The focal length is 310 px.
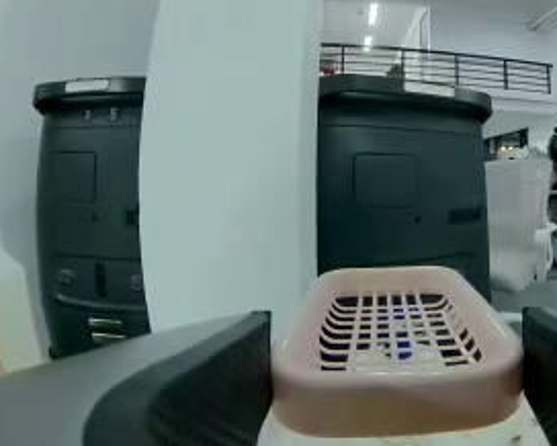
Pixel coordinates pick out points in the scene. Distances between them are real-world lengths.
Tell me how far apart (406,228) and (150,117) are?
1.739 feet

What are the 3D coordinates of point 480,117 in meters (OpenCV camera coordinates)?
(0.492, -0.262, 0.627)

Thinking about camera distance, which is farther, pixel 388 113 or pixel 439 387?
pixel 388 113

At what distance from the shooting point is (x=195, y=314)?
412mm

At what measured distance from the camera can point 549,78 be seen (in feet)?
12.786

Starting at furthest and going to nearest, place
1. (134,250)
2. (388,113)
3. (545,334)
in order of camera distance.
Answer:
(134,250) > (388,113) > (545,334)

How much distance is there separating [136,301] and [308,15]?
74.1cm

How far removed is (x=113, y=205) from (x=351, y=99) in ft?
1.996

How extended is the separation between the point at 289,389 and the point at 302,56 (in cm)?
35.8

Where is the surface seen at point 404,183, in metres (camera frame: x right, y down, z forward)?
(0.268, -0.084, 0.629)

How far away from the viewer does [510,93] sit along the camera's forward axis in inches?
163.69

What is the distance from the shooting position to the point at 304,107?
0.379 metres

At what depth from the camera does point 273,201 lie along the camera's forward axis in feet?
1.218

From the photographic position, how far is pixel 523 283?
87.3cm

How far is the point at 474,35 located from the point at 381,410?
6.361m

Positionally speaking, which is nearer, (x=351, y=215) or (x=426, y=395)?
(x=426, y=395)

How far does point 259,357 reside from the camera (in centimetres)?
8.5

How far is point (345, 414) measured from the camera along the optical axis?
7.2 cm

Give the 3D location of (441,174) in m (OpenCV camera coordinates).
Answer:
(0.365, -0.105, 0.630)

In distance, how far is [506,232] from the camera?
107.3 centimetres

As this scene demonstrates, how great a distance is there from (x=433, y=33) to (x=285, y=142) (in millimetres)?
5796

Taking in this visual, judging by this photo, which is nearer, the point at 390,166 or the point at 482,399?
the point at 482,399

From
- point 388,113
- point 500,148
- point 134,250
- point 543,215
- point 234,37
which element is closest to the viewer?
point 234,37
